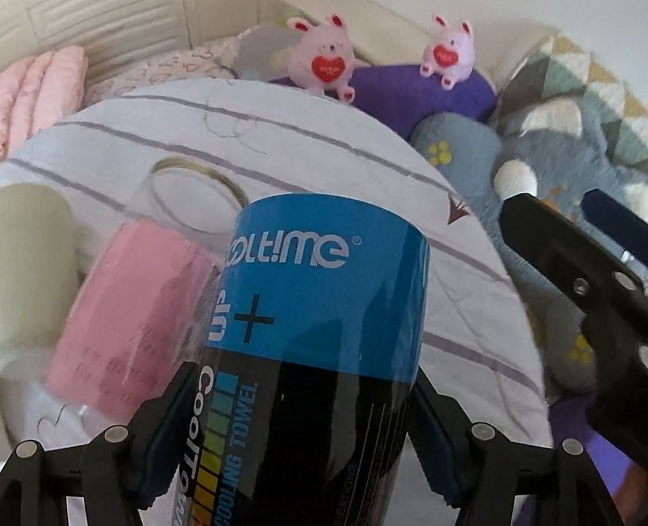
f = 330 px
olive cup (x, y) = (21, 269)
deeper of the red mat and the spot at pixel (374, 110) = not in the image
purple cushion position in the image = (412, 90)
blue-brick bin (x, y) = not in frame
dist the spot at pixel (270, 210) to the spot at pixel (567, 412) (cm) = 60
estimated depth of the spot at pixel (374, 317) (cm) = 8
